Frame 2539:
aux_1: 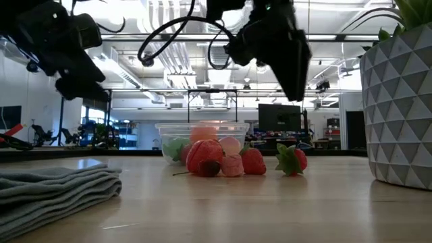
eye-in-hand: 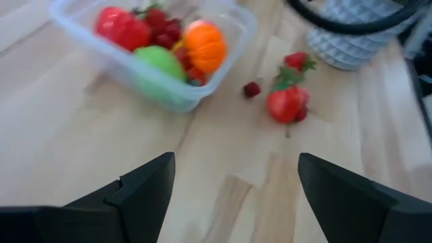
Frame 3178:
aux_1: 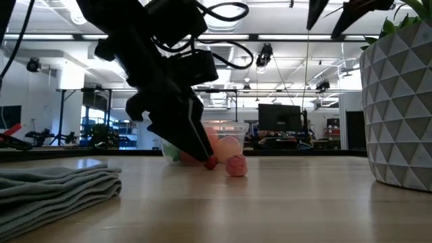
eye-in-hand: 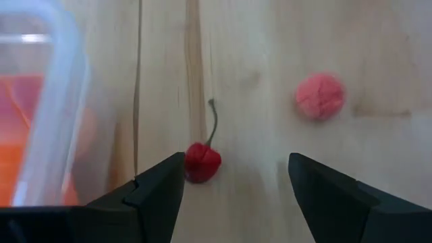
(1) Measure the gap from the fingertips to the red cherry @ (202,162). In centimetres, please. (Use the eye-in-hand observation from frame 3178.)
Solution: Roughly 2.2 centimetres
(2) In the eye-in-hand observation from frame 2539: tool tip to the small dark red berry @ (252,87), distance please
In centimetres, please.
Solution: Roughly 19.5 centimetres
